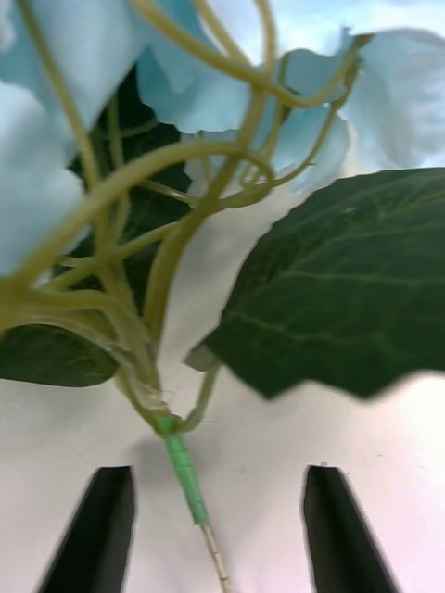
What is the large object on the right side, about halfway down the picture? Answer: A leaf
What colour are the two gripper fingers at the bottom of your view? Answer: The gripper fingers are black.
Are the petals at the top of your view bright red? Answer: No, the petals at the top are light blue.
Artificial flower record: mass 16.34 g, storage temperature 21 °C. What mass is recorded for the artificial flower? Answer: 16.34 g
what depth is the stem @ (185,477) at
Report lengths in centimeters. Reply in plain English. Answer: Looking through the camera, the stem @ (185,477) is about 11.8 centimetres away.
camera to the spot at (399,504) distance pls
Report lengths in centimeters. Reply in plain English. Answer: The distance between the lens and the spot at (399,504) is 14.6 centimetres.
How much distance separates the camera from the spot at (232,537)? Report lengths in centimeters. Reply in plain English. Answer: The spot at (232,537) appears at a camera distance of 13.2 centimetres.
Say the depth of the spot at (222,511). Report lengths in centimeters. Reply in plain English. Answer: The spot at (222,511) has a depth from the camera of 12.8 centimetres.
